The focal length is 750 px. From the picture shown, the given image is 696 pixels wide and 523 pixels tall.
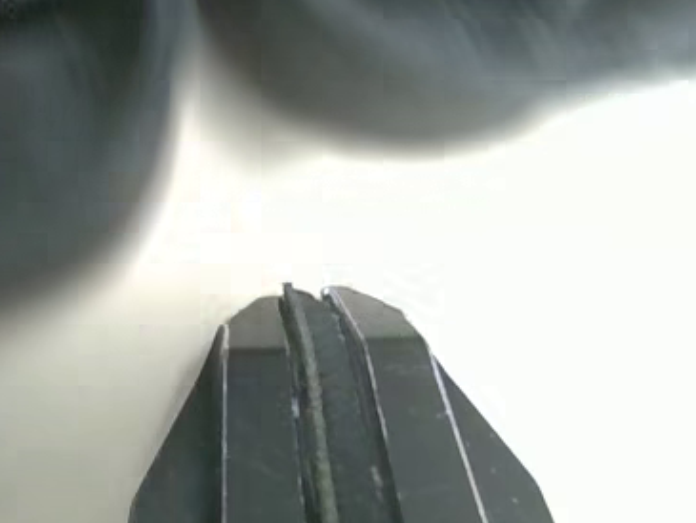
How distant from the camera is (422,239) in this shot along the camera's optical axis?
0.11 meters

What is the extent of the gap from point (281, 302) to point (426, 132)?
0.129ft

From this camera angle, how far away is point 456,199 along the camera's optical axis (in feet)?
0.37

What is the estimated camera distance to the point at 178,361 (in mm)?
96

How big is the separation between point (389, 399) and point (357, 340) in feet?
0.04

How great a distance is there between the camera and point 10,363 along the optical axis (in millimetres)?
91

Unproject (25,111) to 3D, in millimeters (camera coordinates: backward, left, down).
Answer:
(-90, 41, -19)

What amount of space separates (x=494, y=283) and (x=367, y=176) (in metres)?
0.02

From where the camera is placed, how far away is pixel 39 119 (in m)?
0.09

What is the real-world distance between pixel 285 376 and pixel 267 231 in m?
0.04

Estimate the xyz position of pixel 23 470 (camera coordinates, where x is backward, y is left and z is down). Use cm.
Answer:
(-8.7, 3.9, 2.5)

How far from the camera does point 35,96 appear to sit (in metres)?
0.09

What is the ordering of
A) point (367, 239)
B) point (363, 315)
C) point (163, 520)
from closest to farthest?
point (163, 520)
point (363, 315)
point (367, 239)

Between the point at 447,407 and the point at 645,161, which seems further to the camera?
the point at 645,161

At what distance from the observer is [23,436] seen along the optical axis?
8.8cm

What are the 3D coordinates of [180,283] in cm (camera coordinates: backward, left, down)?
(-10.0, 2.3, 0.3)

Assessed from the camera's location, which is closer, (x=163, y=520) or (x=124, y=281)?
(x=163, y=520)

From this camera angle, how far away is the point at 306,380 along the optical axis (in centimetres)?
7.0

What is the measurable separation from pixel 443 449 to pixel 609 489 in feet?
0.16

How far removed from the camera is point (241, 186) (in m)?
0.11

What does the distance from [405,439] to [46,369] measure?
5.0 cm

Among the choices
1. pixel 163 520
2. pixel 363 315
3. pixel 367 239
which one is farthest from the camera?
pixel 367 239
